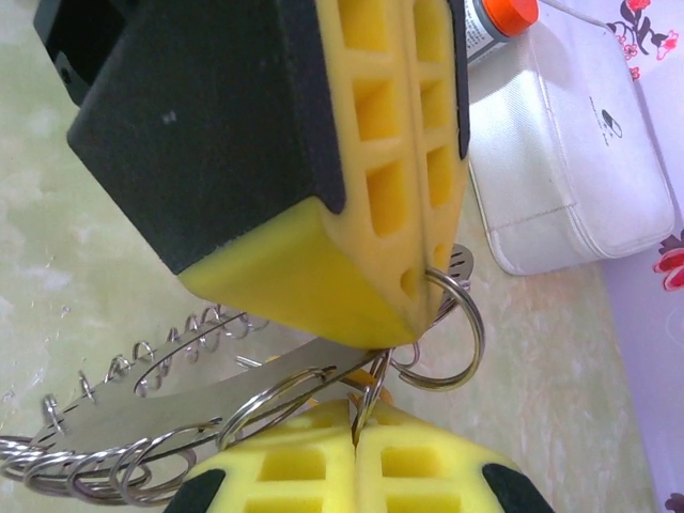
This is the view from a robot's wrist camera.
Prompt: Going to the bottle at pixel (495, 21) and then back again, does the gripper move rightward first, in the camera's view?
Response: Yes.

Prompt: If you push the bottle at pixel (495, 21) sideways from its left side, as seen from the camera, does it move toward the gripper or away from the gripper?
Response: Away from the gripper.

